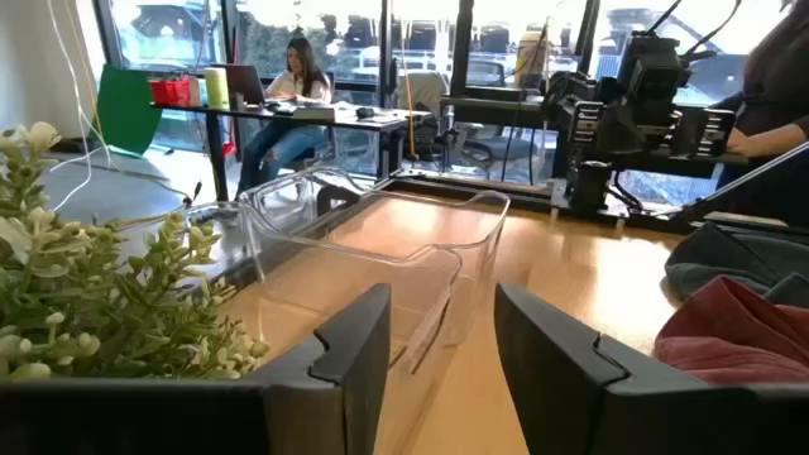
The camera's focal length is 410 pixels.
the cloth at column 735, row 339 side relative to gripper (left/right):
Right
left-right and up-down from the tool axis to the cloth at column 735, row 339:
Right: 26.6 centimeters, down: 14.7 centimeters
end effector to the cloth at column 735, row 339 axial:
19.5 centimeters
